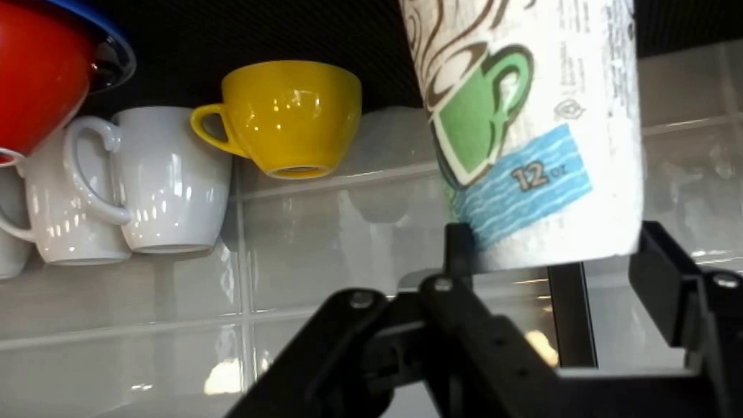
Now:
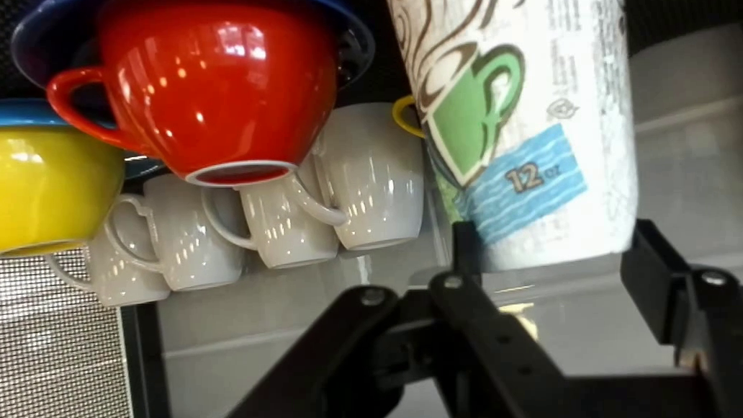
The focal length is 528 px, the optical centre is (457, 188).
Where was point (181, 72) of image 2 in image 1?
out of view
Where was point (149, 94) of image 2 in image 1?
out of view
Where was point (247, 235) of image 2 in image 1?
[27, 227]
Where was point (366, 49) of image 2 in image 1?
[124, 55]
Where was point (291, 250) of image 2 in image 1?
[76, 247]
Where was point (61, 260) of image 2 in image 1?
out of view
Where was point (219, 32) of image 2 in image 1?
out of view
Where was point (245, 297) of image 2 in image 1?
[30, 296]
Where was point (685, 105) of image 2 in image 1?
hidden
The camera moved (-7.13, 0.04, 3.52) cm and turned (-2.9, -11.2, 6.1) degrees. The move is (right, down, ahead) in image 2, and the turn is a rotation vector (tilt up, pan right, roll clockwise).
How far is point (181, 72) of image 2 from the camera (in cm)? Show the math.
Match in image 1: out of view, so can't triangulate
Depth by eye: about 18.6 cm
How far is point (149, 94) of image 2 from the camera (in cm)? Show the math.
Match in image 1: out of view, so can't triangulate
Depth by eye: about 19.1 cm
